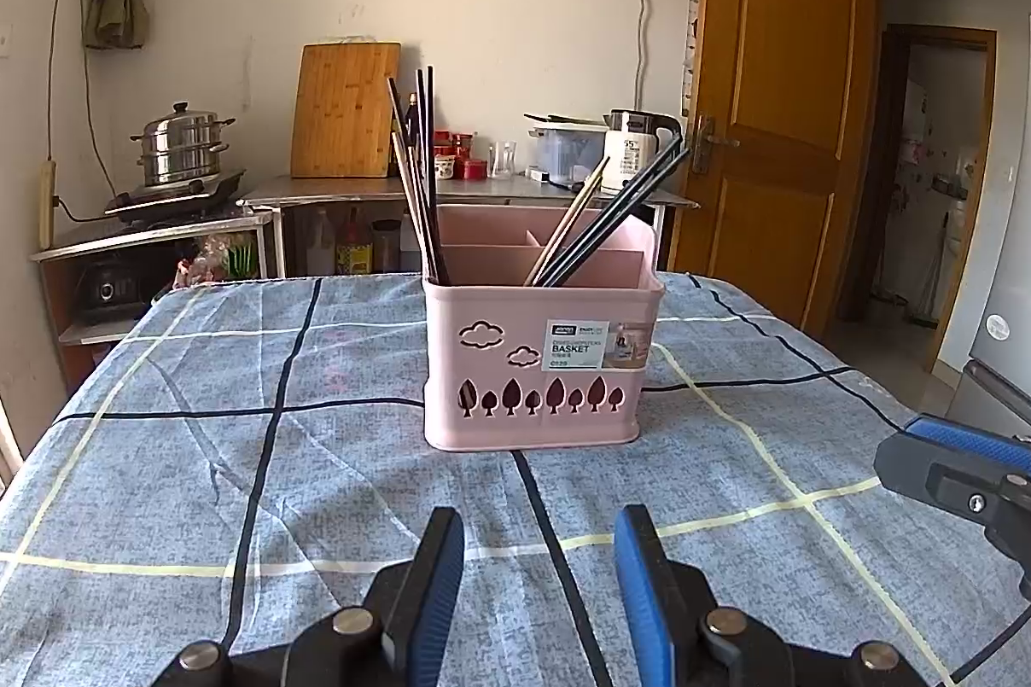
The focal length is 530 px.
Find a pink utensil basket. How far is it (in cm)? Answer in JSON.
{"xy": [527, 366], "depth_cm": 32.0}
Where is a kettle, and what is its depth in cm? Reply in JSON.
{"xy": [631, 139], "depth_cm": 124.2}
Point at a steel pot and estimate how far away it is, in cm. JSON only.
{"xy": [181, 147], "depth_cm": 102.2}
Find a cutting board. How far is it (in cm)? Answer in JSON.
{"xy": [341, 124], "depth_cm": 135.6}
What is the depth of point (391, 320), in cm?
50.5
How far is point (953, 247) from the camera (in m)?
2.91
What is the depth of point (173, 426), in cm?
31.4
